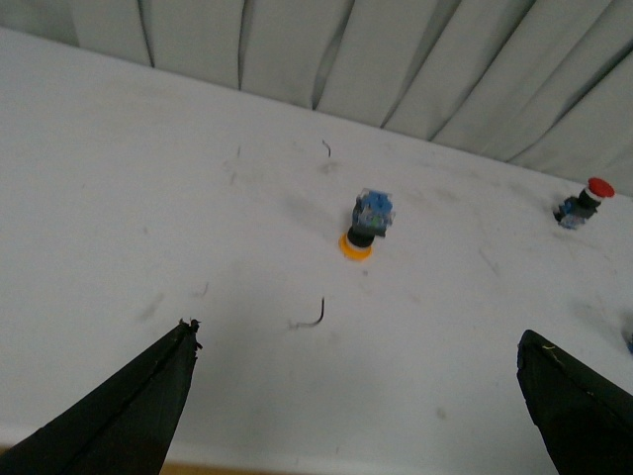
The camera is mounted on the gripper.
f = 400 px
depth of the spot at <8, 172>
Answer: Around 39.3 centimeters
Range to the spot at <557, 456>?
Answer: Around 8.4 centimeters
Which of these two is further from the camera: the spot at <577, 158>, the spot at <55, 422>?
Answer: The spot at <577, 158>
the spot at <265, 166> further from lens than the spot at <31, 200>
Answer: Yes
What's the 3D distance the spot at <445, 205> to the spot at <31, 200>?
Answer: Around 48.9 centimeters
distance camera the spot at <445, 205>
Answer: Around 55.1 centimeters
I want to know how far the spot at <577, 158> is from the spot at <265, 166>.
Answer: Around 51.4 centimeters
